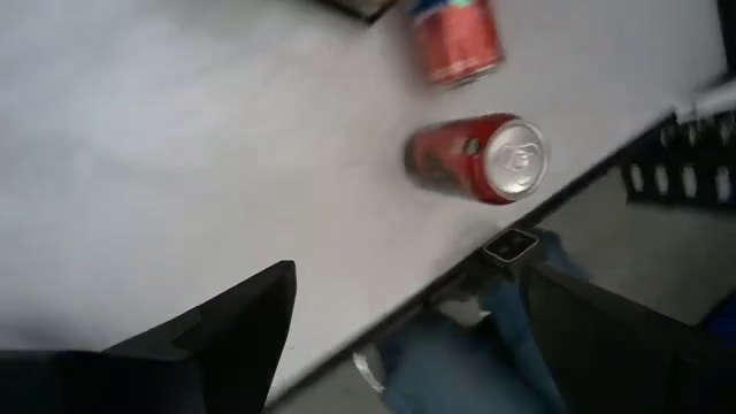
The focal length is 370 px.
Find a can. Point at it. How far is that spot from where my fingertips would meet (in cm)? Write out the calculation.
Where the fingertips would meet: at (405, 275), depth ≈ 11.0 cm
Can: at (476, 159), depth ≈ 24.7 cm
Forward = object depth - fingertip depth = 24.7 - 11.0 = 13.7 cm
Right of the fingertips ≈ 6.0 cm
Down from the fingertips ≈ -5.3 cm
Distance = √(forward² + right² + down²) = √(13.7² + 6.0² + (-5.3)²) = 15.9 cm
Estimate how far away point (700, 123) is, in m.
0.559
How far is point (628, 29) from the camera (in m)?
0.422
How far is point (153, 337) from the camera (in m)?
0.062
